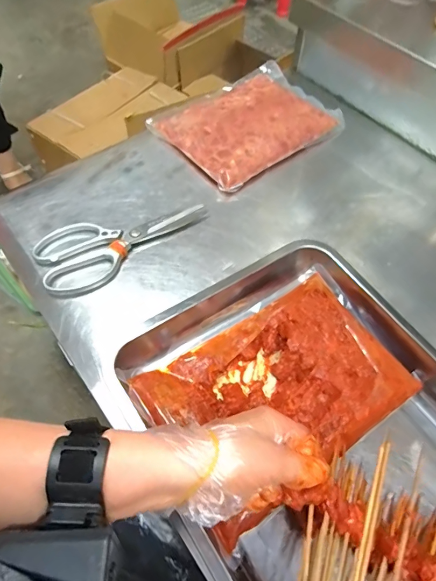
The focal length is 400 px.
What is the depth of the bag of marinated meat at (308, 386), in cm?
40.7
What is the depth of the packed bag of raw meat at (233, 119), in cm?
65.1
